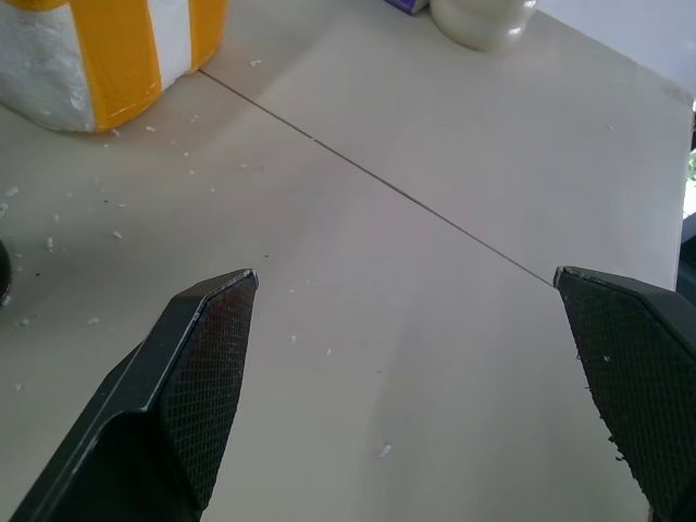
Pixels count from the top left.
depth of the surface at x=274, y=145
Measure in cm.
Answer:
It's roughly 31.7 cm from the lens.
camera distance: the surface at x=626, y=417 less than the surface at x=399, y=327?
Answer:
yes
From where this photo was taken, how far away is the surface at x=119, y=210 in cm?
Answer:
Its depth is about 25.1 cm.
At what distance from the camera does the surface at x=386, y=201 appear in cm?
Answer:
32.0 cm.
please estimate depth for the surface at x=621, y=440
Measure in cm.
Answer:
About 7.5 cm.
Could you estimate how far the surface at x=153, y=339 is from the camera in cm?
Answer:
6.7 cm from the camera.
